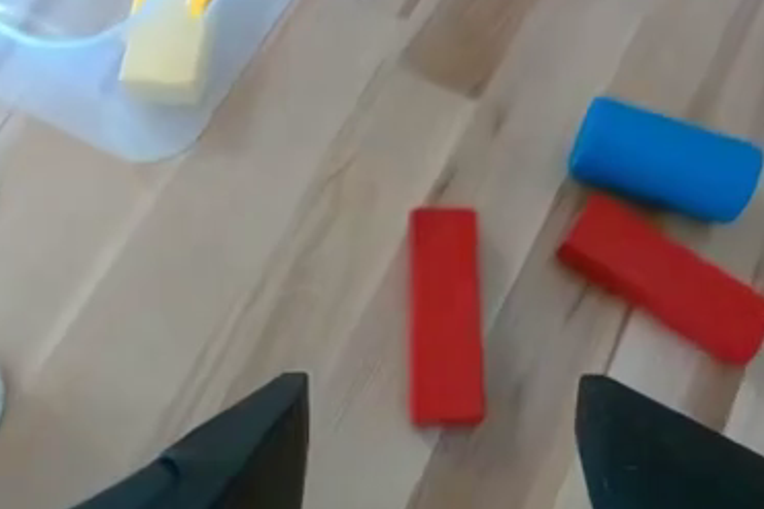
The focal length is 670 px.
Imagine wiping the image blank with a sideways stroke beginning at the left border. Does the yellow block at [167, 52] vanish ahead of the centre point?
yes
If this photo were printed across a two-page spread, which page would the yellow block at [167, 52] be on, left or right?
left
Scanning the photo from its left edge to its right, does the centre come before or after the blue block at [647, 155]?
before
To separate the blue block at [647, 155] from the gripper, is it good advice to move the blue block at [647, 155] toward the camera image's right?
yes
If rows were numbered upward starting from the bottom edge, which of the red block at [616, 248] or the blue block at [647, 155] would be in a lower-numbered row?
the red block
